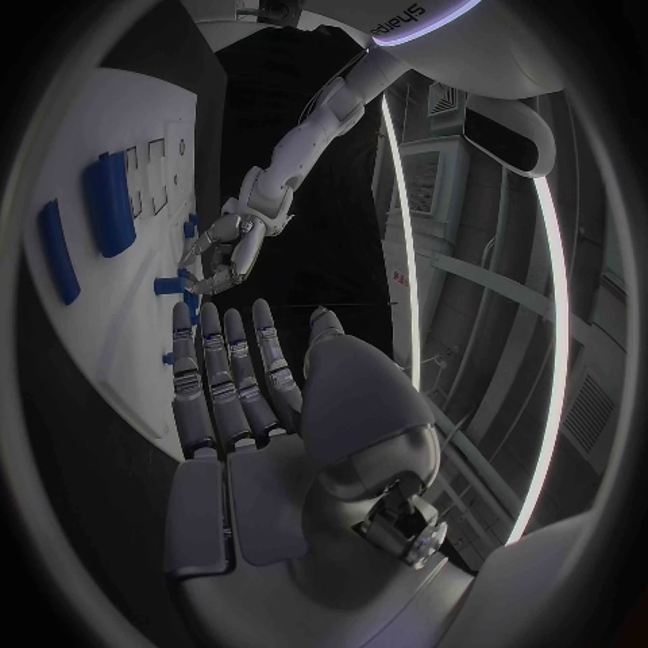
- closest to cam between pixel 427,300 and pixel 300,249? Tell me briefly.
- Should be pixel 300,249.
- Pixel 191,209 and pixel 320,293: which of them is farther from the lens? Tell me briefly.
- That's pixel 320,293.
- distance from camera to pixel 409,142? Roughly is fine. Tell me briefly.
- 2072mm from the camera.
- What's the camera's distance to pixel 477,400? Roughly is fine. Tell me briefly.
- Looks like 1781mm.
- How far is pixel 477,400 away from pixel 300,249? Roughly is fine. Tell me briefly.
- The distance is about 2596mm.
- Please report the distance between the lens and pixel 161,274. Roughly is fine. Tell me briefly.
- Pixel 161,274 sits about 189mm away.
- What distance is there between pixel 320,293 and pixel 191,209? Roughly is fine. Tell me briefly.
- That's roughly 710mm.
